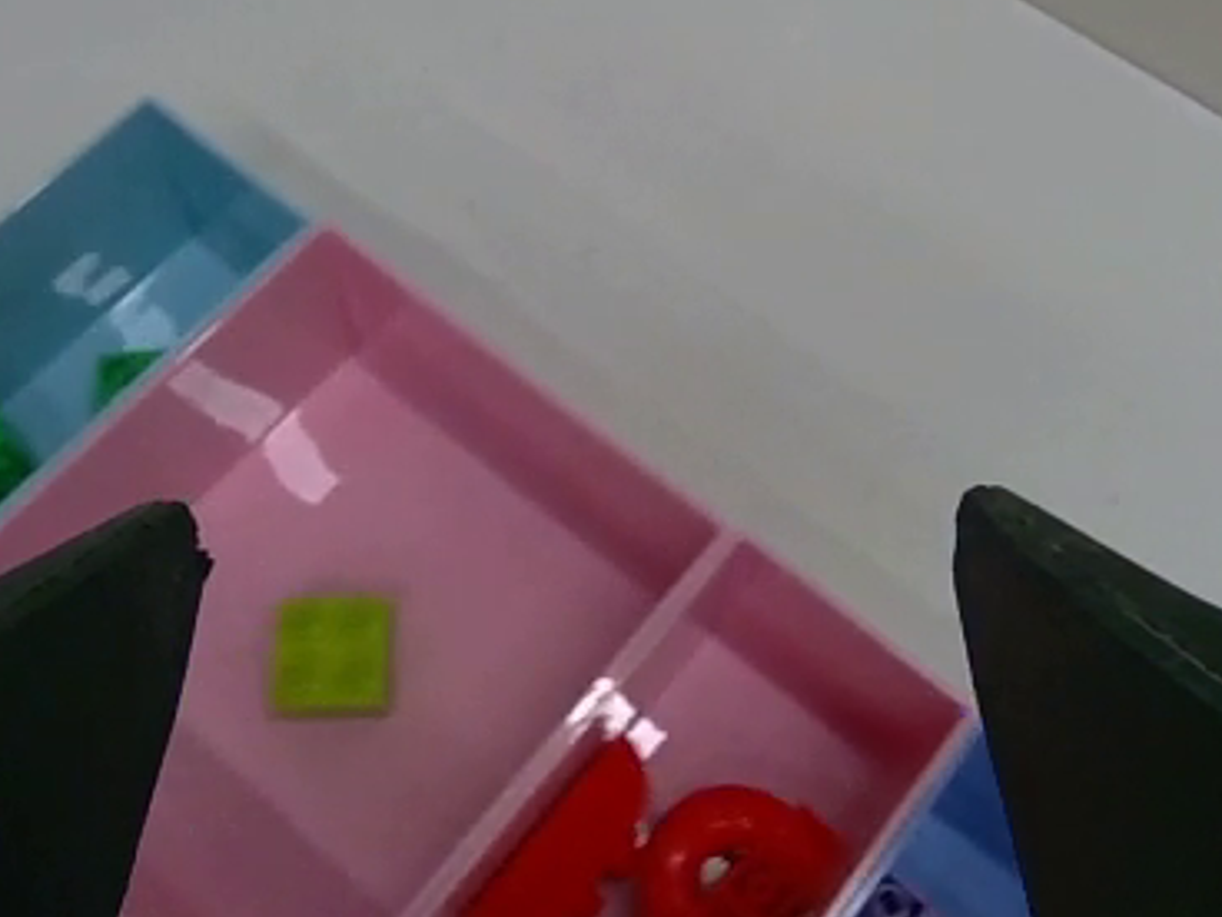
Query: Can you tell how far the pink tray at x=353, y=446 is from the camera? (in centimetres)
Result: Maybe 42.3 cm.
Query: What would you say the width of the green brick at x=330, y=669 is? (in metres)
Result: It's about 0.033 m across.
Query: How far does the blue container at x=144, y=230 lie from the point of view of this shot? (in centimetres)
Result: The blue container at x=144, y=230 sits about 43.3 cm away.
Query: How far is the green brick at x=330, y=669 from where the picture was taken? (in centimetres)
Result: The depth is 37.2 cm.
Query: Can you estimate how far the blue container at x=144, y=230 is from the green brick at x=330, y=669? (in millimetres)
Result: Just about 162 mm.
